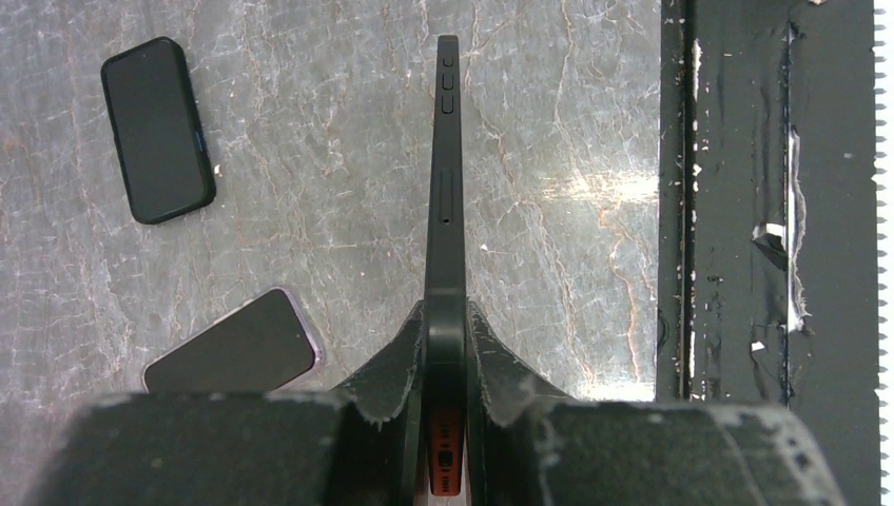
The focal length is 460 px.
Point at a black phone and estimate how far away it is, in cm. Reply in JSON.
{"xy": [158, 129], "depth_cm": 38.0}
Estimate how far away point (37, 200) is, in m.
0.41
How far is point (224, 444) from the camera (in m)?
0.03
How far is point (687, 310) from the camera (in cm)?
31.8
